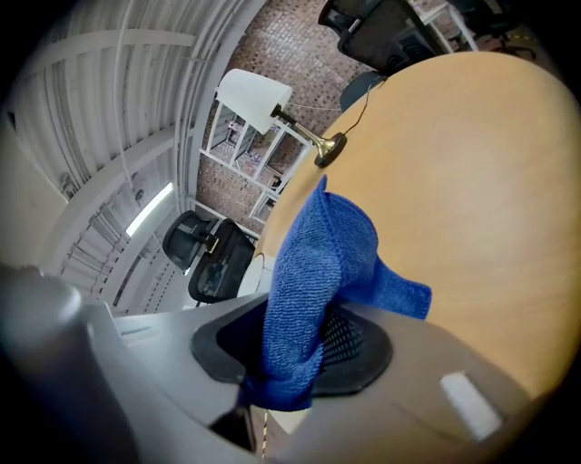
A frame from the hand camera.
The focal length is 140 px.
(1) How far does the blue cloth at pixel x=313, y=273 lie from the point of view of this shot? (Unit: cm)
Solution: roughly 7.3 centimetres
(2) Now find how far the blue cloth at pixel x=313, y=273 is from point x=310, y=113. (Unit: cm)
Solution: roughly 232.2 centimetres
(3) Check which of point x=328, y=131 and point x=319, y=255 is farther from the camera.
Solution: point x=328, y=131
